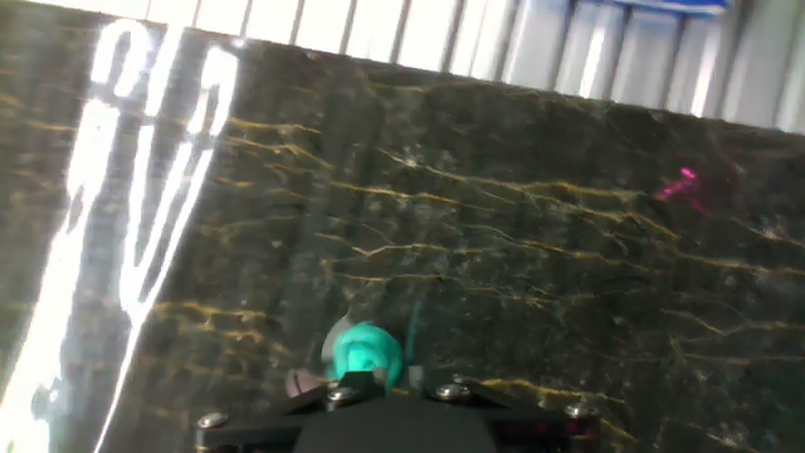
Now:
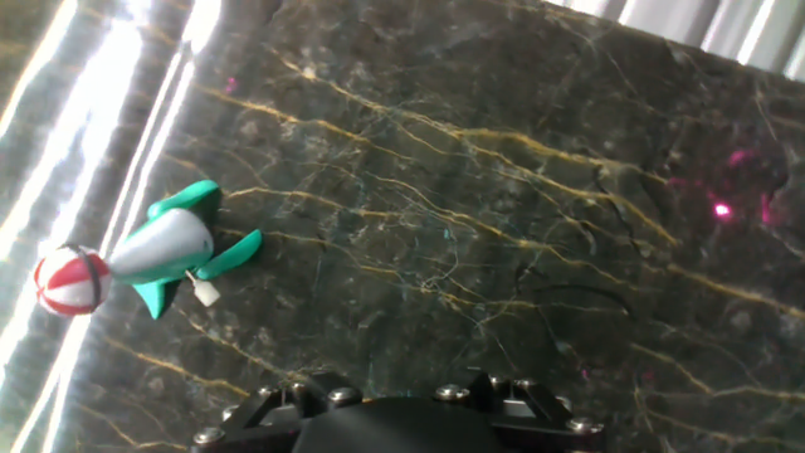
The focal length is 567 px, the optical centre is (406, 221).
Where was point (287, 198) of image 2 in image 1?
[409, 250]
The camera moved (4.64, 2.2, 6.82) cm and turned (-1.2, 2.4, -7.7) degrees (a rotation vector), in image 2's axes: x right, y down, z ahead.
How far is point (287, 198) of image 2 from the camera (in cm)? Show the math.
In image 1: (409, 250)
Lens distortion: small
Corrected for the turn = (409, 250) rotated by (1.2, -2.4, 7.7) degrees = (382, 237)
Parallax in x = 382 - 287 = 95 px
Pixels from centre = 382 - 406 = -24 px
Depth = (focal length * move right - pixels from centre * move ahead) / parallax = (567 * 4.64 - (-24) * 6.82) / 95 = (2630.88 - (-163.68)) / 95 = 2794.56 / 95 = 29.4 cm
